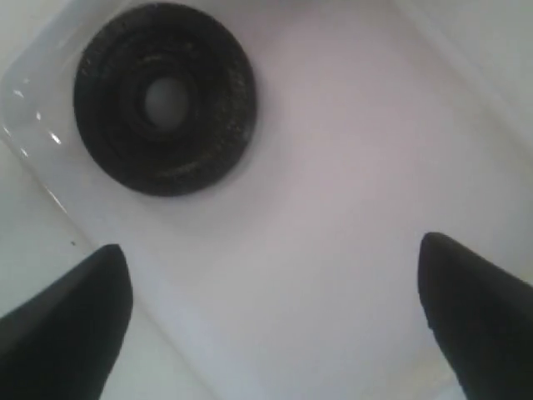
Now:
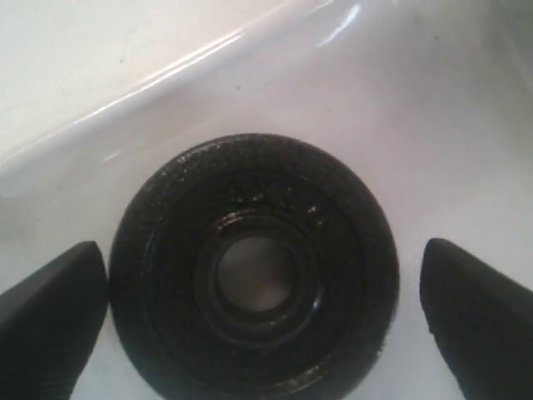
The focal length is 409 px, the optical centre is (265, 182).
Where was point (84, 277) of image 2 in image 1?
on the gripper
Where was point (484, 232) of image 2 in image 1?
[319, 64]
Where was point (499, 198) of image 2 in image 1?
[327, 38]
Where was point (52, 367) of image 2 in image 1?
on the gripper
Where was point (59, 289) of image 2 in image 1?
on the gripper
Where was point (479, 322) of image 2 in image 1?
on the gripper
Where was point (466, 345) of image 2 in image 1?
on the gripper
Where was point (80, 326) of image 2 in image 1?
on the gripper
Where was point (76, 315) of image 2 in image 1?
on the gripper
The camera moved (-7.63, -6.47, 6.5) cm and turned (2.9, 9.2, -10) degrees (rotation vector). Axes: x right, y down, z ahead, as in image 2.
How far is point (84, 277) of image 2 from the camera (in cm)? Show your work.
Match in image 1: it moves with the camera, so can't triangulate
Depth ≈ 10.1 cm
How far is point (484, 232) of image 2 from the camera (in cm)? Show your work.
Match in image 1: (319, 64)
Lens distortion: small
Corrected for the turn = (319, 64) rotated by (-2.9, -9.2, 10) degrees = (270, 93)
Parallax in x = 270 − 484 = -214 px
Pixels from centre = 270 − 265 = 5 px
Depth = (focal length × move right − pixels from centre × move ahead) ÷ parallax = (409 × (-7.63) − 5 × 6.5) ÷ (-214) = (-3120.67 − 32.5) ÷ (-214) = -3153.17 ÷ (-214) = 14.7 cm
